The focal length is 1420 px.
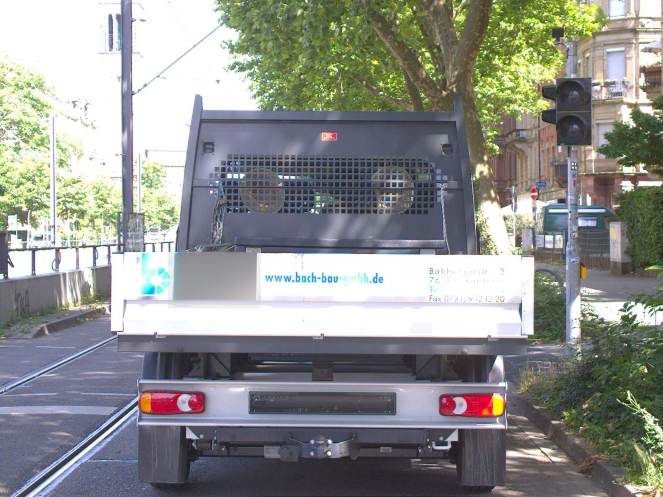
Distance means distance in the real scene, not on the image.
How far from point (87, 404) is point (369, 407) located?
18.0 ft

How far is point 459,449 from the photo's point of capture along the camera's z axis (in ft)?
23.5

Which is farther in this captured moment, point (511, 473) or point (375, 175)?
point (375, 175)

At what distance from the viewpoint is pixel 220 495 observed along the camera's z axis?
808cm

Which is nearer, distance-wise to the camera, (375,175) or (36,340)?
(375,175)

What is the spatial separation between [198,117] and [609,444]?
342cm

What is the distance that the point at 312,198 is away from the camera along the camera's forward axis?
9.23m

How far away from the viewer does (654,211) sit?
38.9 meters

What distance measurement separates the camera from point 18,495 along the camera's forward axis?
8131 mm

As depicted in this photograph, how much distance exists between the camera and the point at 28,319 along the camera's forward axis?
826 inches

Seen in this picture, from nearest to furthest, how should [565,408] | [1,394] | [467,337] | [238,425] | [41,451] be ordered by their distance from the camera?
[467,337] → [238,425] → [41,451] → [565,408] → [1,394]

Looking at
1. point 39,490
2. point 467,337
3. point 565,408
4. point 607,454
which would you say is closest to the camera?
point 467,337

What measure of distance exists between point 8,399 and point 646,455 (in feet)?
21.0

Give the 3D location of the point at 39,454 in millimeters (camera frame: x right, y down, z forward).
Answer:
(-1975, 1385, 9608)

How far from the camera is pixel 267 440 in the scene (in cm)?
726

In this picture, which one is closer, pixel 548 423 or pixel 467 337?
pixel 467 337

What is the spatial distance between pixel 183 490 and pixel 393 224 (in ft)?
8.07

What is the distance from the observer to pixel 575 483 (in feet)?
28.3

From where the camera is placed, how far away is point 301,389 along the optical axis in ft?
26.2

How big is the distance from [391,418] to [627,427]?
2.94 m

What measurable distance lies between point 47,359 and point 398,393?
9447 mm

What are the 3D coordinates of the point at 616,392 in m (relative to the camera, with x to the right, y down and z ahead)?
(1.97, 0.99, 9.80)

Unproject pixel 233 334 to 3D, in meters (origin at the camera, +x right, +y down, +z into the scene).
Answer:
(-0.47, 0.41, 6.80)
